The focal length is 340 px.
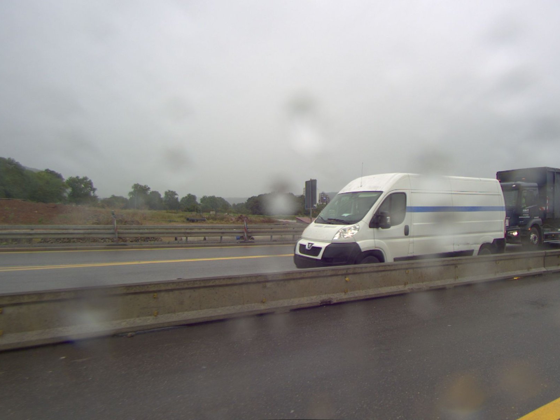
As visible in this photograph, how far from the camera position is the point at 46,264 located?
31.3 feet

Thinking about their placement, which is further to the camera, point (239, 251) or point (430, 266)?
point (239, 251)

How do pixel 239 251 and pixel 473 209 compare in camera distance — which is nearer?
pixel 473 209

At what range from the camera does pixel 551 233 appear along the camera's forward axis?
54.2 ft

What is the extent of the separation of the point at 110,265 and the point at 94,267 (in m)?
0.59

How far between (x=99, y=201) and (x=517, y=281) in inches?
848

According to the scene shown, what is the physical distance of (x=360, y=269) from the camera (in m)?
6.04

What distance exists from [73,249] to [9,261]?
3296 millimetres

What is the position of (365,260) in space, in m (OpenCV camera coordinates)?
(1.80, 1.01, 7.08)

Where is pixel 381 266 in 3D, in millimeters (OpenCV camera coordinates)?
(1869, 1004, 6212)

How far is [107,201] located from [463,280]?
1859 cm

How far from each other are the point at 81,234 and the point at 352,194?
1186cm

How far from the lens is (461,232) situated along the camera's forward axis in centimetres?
836

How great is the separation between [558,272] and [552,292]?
12.2ft

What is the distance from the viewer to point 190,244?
16.0 meters

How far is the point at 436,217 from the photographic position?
7.94 meters

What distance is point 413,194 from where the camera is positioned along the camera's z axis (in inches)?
312

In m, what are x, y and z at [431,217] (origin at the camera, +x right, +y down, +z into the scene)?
(3.58, 0.17, 7.88)

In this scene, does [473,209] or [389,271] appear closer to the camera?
[389,271]

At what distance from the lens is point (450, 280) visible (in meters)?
6.97

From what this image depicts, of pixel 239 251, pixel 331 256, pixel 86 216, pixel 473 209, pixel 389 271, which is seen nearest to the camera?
pixel 389 271

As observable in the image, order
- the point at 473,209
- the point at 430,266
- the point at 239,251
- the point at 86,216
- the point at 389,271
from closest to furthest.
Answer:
1. the point at 389,271
2. the point at 430,266
3. the point at 473,209
4. the point at 239,251
5. the point at 86,216

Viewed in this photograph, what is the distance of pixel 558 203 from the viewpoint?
53.3ft
